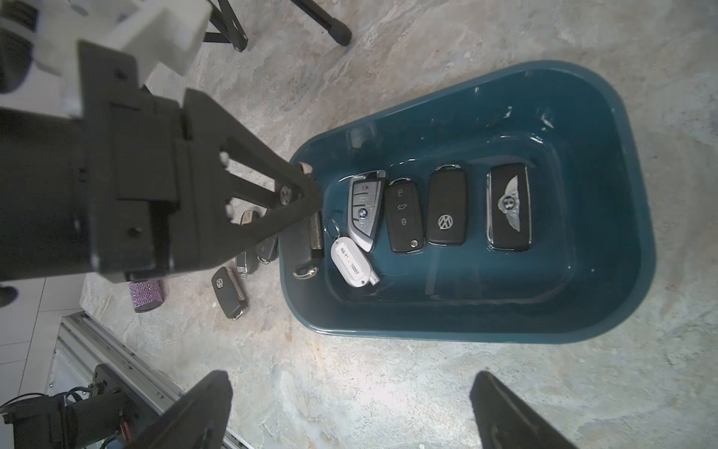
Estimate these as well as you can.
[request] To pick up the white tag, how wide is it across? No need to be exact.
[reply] ~3 cm
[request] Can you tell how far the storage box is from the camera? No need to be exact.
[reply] ~13 cm
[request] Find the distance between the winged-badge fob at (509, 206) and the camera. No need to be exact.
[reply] ~20 cm
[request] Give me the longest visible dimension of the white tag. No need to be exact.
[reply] ~5 cm
